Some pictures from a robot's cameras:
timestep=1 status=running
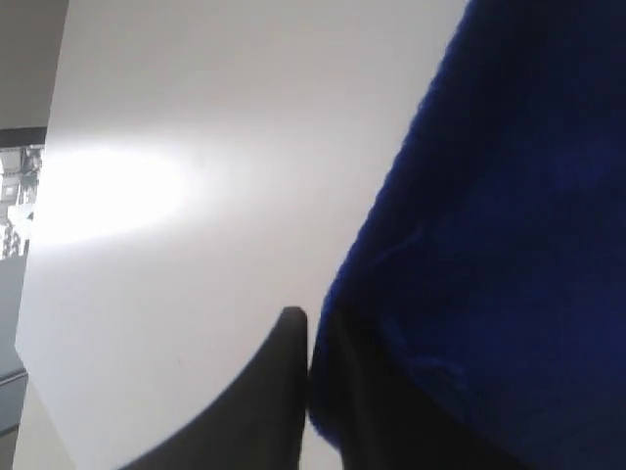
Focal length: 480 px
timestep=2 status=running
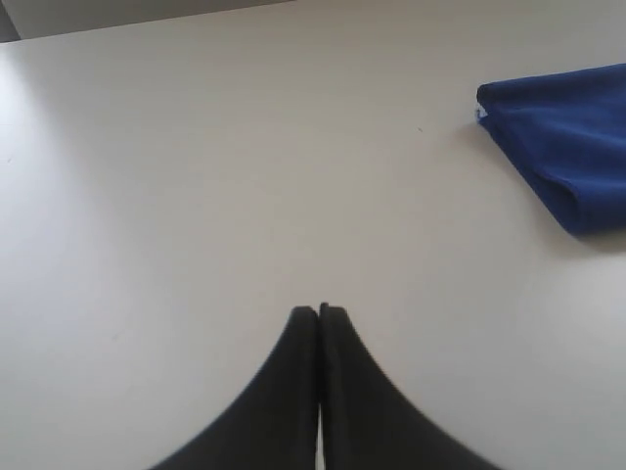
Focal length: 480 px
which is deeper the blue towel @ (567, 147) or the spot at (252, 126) the spot at (252, 126)
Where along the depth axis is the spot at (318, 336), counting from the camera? 98 mm
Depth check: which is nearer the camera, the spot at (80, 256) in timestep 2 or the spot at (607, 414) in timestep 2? the spot at (607, 414) in timestep 2
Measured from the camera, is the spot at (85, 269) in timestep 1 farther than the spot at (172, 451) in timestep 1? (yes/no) yes
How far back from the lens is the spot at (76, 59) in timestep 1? 485 mm
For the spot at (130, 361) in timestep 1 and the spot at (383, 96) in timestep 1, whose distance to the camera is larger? the spot at (130, 361) in timestep 1
